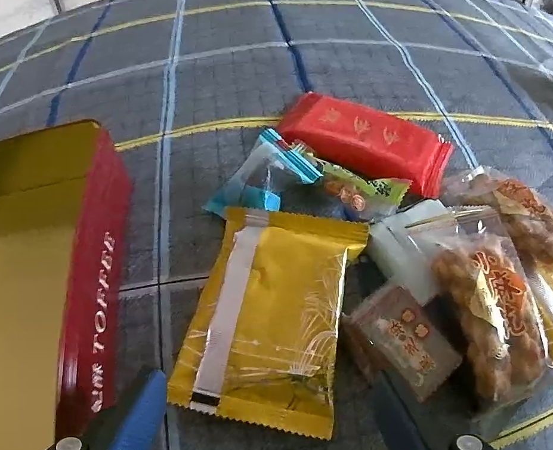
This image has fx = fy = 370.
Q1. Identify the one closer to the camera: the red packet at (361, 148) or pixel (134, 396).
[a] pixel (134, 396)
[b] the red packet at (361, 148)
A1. [a]

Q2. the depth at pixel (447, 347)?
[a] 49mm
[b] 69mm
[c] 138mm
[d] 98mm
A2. [c]

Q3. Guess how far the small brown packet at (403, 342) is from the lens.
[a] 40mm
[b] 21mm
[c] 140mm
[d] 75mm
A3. [c]

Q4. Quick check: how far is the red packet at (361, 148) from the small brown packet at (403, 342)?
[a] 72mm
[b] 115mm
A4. [b]

